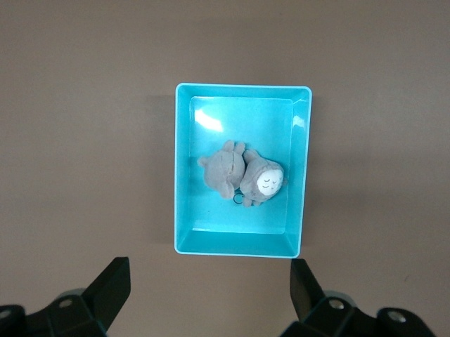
1. How far to go forward till I'm level with the grey plush toy at (x=226, y=166)? Reply in plain English.
0.371 metres or so.
2. how much to move the arm left or right and up or down so it lines up with the grey plush toy at (x=226, y=166)
Reply in plain English.
Move the gripper 0.007 metres right and 0.039 metres up.
